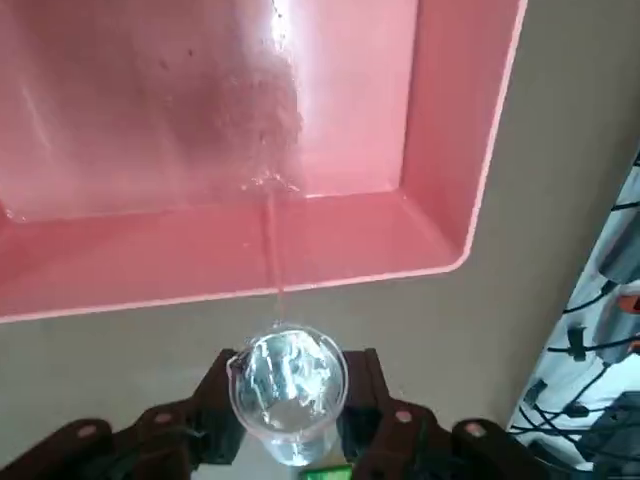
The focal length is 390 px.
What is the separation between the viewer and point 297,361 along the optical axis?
13.0 centimetres

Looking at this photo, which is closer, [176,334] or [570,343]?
[176,334]

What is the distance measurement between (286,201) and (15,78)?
0.623 ft

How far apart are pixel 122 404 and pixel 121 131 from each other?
30.5 centimetres

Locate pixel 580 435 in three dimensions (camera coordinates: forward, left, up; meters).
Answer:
(0.638, -0.429, -0.319)

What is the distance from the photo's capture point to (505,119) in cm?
31.0

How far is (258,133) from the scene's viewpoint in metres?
0.281

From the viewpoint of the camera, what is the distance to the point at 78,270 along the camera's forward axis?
9.70 inches

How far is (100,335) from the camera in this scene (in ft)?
1.182

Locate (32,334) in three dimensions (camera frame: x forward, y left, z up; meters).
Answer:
(0.346, 0.262, -0.082)

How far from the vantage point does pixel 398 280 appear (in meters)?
0.387

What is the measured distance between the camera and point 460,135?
0.741 feet

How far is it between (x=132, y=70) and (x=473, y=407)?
565 millimetres

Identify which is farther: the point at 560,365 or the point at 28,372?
the point at 560,365

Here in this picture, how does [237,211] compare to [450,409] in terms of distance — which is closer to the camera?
[237,211]

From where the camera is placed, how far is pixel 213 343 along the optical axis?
390mm

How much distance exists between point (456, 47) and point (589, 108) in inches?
6.96

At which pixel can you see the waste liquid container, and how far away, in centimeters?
[151,120], 26.3 centimeters
